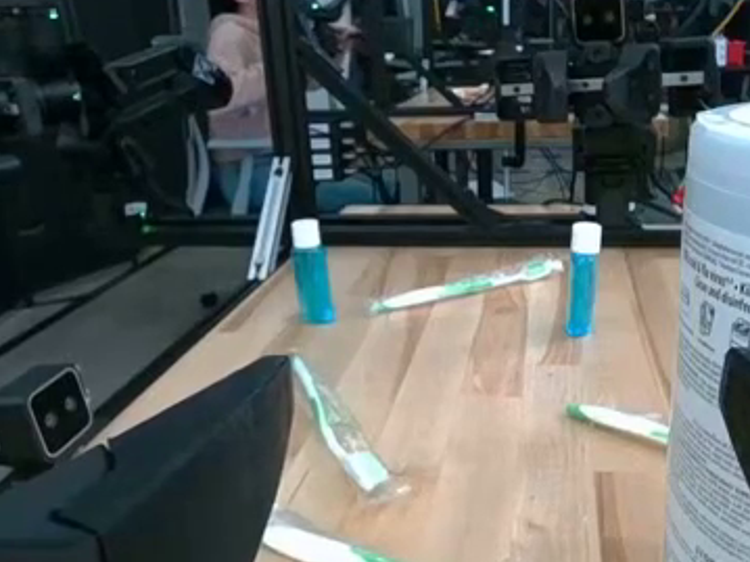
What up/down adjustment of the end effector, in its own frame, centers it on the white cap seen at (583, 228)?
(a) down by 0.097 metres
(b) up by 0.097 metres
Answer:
a
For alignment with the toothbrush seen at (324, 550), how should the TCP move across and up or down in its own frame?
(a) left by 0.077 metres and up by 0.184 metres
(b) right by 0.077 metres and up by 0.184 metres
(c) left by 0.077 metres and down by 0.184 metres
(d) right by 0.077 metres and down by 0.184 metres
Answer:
c
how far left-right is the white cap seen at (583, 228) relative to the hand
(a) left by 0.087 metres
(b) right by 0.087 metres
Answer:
b
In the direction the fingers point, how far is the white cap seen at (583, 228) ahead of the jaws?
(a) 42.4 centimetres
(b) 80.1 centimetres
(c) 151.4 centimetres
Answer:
a
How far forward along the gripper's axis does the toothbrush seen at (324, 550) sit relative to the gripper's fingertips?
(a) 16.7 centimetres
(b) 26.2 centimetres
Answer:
a
